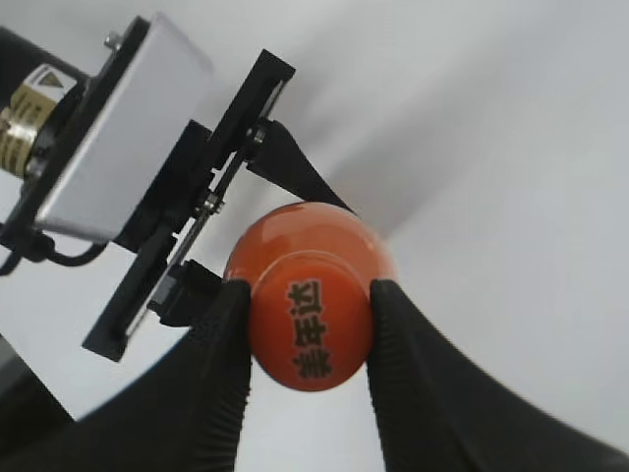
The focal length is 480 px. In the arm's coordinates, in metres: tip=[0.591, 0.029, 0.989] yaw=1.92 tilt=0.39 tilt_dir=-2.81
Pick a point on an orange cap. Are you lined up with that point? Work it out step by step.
Orange cap: pixel (312, 335)
Going straight down, the gripper lands at: (312, 319)
Gap right in the image ~ 0.000 m
Gap up in the image ~ 0.001 m
Image right, in the arm's axes = (cos(yaw), sin(yaw)) = (cos(1.92), sin(1.92)) = (-0.342, 0.940)
Image up, in the arm's axes = (-sin(yaw), cos(yaw)) = (-0.940, -0.342)
Move = gap right * image right + gap up * image up = 0.000 * (-0.342, 0.940) + 0.001 * (-0.940, -0.342) = (-0.001, 0.000) m
New position = tip + move = (0.591, 0.029) + (-0.001, 0.000) = (0.590, 0.029) m
Distance to move = sqrt((-0.001)**2 + 0.000**2) = 0.001 m
Lined up (within 0.02 m)? 0.001 < 0.02, so yes
